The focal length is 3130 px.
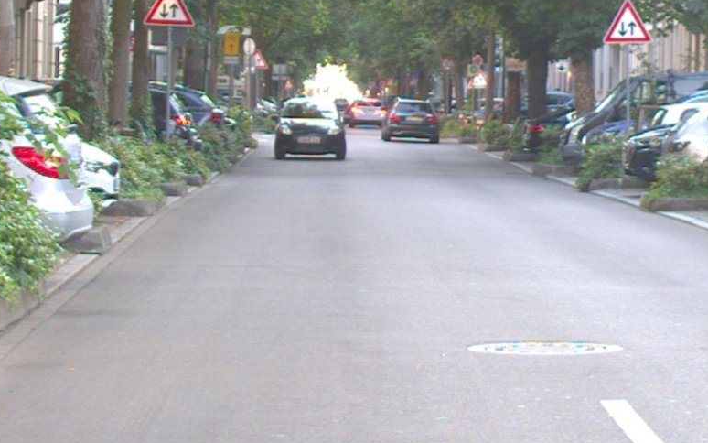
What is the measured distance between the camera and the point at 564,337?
713 inches

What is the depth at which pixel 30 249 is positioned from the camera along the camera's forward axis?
63.4 feet

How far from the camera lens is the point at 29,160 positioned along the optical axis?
22.5m

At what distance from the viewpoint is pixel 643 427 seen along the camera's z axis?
13636 millimetres

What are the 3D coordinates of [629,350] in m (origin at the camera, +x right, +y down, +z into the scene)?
(1.54, 0.71, 17.55)

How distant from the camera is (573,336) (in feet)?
60.0

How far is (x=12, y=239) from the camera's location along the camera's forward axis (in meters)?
19.0

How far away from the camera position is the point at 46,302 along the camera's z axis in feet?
64.0

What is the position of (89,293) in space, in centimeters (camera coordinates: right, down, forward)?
(-190, 51, 2255)

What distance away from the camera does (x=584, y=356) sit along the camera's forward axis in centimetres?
1709

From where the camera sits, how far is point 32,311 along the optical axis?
62.5ft
